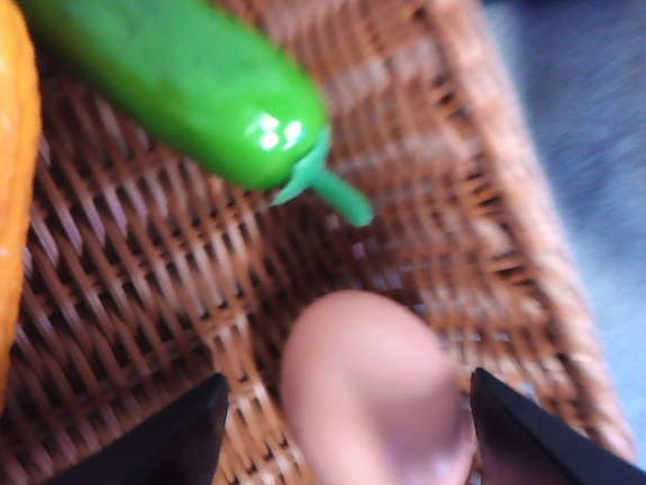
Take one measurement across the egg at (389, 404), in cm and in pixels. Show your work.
Physical size ~ 4.1 cm
Opposite edges: (293, 437), (455, 383)
Size in pixels = sqrt((455 - 293)**2 + (437 - 383)**2) = 171 px
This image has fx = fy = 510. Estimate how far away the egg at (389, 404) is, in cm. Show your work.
Depth = focal length * physical size / size in pixels = 510 * 4.1 / 171 = 12.2 cm
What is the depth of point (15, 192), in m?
0.09
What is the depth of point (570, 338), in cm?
12.5
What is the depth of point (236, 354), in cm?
13.9
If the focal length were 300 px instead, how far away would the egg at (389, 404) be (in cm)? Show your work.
Depth = focal length * physical size / size in pixels = 300 * 4.1 / 171 = 7.2 cm
